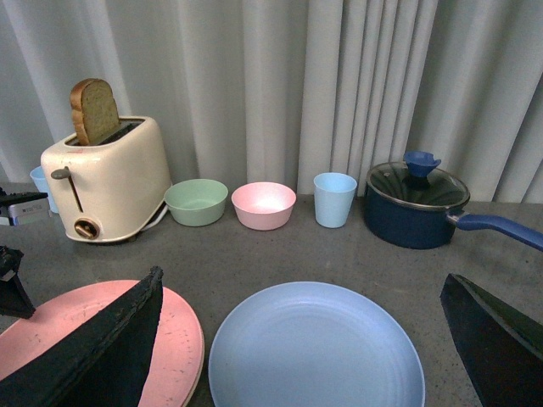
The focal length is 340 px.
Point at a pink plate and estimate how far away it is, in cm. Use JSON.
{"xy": [178, 351], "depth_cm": 38.1}
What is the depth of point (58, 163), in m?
0.482
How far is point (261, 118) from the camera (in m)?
0.636
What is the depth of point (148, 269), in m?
0.517
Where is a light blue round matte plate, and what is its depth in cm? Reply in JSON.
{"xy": [304, 343], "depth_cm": 40.1}
